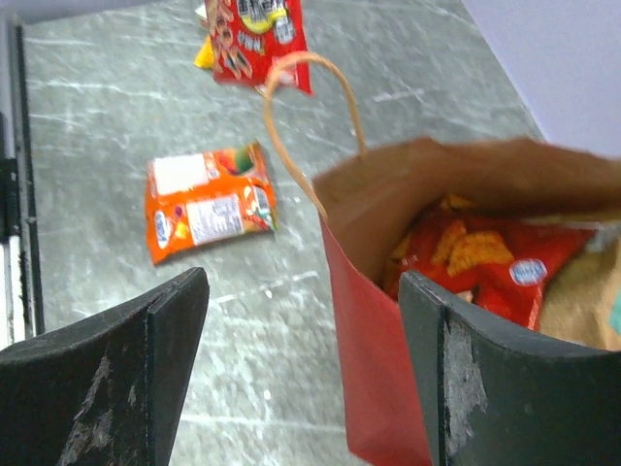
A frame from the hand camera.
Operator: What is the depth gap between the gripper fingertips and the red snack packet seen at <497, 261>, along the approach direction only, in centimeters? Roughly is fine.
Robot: About 10 centimeters
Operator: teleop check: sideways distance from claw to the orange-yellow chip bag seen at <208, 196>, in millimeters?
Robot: Left 130 millimeters
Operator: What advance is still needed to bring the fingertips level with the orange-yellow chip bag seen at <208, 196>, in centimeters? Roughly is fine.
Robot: About 24 centimeters
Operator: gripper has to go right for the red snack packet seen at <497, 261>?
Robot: Yes
